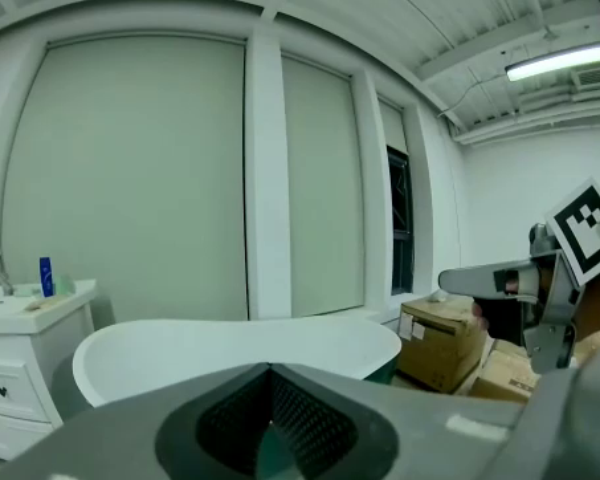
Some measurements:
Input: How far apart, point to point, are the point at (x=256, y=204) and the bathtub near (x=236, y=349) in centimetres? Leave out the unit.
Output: 73
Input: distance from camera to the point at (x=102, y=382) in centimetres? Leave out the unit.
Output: 28
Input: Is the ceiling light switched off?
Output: No, it's lit.
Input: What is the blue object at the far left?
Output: It is an upright blue container standing on the white cabinet.
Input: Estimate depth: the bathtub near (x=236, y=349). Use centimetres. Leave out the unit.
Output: 83
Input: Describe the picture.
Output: A wide-angle view of a white room shows a bathtub in front of tall covered windows, a white cabinet on the left, and cardboard boxes and a gripper on the right.
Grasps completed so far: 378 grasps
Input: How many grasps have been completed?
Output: 378 grasps have been completed so far.
